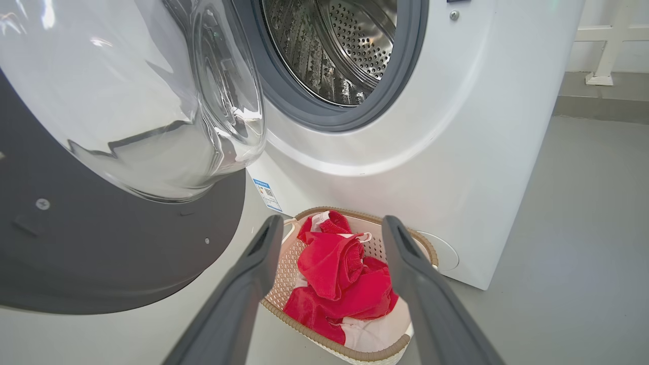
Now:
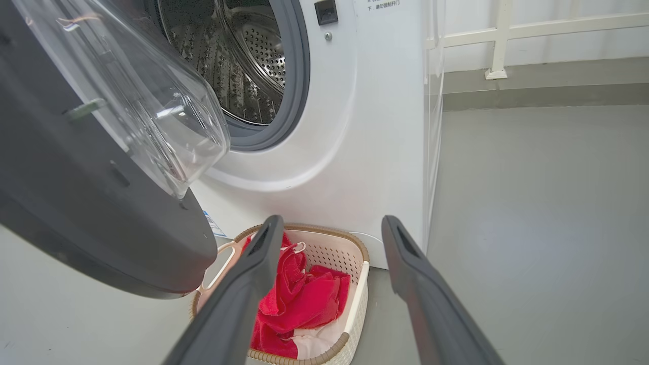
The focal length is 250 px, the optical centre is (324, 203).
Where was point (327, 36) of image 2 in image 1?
[453, 15]
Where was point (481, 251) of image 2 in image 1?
[558, 277]
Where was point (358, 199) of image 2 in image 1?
[437, 198]
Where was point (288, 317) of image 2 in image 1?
[342, 303]
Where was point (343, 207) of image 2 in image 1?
[416, 204]
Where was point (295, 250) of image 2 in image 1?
[359, 239]
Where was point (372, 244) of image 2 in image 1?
[442, 248]
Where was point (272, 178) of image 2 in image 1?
[344, 162]
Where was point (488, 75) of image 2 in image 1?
[589, 79]
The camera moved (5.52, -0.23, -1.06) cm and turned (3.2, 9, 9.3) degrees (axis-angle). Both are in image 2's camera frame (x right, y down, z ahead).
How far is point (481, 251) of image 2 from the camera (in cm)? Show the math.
In image 1: (558, 277)
Lens distortion: too large to triangulate
Depth ≈ 55.4 cm
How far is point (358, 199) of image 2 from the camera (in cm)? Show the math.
In image 1: (437, 198)
Lens distortion: small
With the camera's turn undone = (437, 198) rotated by (-3.2, -9, -9.3) degrees = (392, 198)
Parallax in x = 392 - 358 = 34 px
Pixels from centre = 392 - 324 = 68 px
Depth = (focal length × move right - pixels from centre × move ahead) / parallax = (250 × 5.52 - 68 × (-1.06)) / 34 = (1380 - (-72.08)) / 34 = 1452.08 / 34 = 42.7 cm
